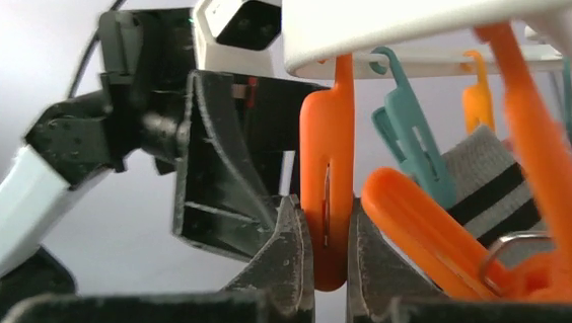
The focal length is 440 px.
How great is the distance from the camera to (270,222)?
0.763 ft

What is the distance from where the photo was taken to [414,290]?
0.08m

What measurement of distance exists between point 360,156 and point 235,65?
52.1 centimetres

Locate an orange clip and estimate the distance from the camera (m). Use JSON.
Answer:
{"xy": [329, 168], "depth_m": 0.121}

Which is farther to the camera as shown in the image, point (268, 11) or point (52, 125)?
point (52, 125)

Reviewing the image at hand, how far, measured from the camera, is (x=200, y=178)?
0.861ft

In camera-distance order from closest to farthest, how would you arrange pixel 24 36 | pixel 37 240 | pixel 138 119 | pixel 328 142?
pixel 328 142 < pixel 138 119 < pixel 37 240 < pixel 24 36

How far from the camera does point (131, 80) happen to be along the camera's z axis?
0.34 m

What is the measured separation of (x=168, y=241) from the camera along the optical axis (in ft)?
2.69

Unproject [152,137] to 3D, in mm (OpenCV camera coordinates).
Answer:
(-98, -18, 341)

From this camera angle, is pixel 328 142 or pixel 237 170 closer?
pixel 328 142

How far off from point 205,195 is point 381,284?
197 millimetres

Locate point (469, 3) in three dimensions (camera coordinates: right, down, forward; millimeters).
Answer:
(29, -25, 66)

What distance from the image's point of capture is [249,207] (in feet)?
0.80

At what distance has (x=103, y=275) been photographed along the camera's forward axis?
0.84 meters

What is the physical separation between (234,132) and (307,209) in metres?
0.13

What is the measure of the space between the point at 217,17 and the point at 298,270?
0.740 feet

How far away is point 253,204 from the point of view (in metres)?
0.24
